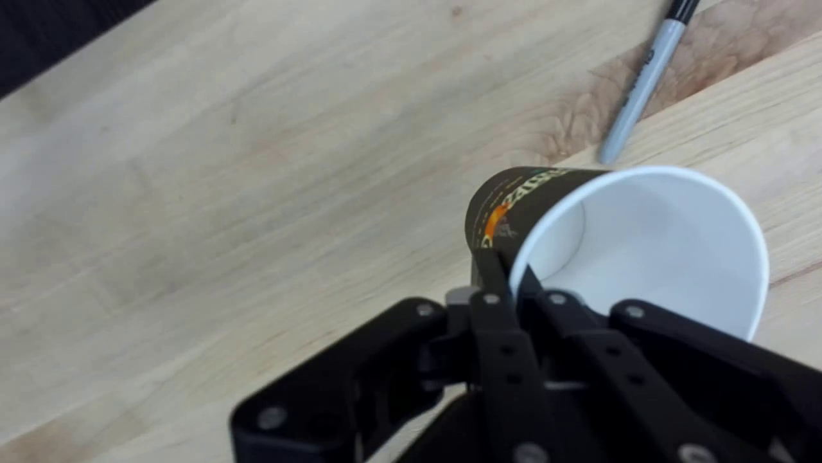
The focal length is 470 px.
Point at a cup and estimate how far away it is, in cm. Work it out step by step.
Location: (643, 232)
Edges: (468, 210), (767, 263)
Apparent span = sqrt((767 - 468)^2 + (263 - 210)^2) = 304 px
Physical span: about 11.8 cm
Distance = focal length * physical span / apparent span = 470 * 11.8 / 304 = 18.2 cm
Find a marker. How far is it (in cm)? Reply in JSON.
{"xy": [652, 62], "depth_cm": 27.2}
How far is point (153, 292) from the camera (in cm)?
32.7
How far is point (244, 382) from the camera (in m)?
0.347
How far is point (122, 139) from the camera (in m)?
0.297
